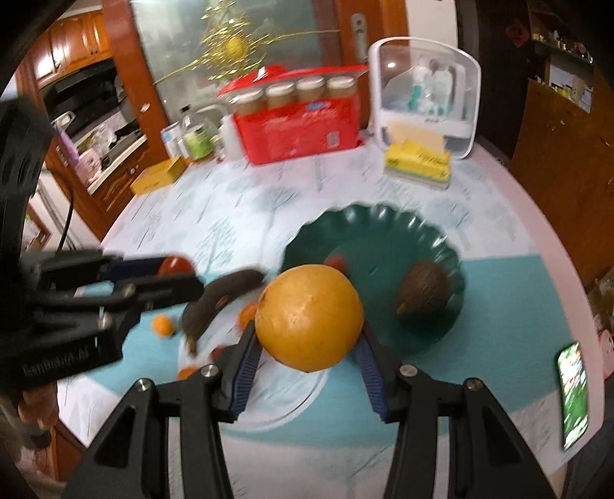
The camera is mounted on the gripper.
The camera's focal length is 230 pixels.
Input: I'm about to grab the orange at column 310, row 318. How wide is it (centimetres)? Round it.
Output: My estimate is 5 centimetres.
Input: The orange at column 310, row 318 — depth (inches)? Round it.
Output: I'd say 4 inches.
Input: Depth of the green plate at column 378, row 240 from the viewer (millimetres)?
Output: 333 millimetres from the camera.
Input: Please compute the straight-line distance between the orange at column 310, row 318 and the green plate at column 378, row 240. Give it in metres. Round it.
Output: I'd say 0.27 metres.
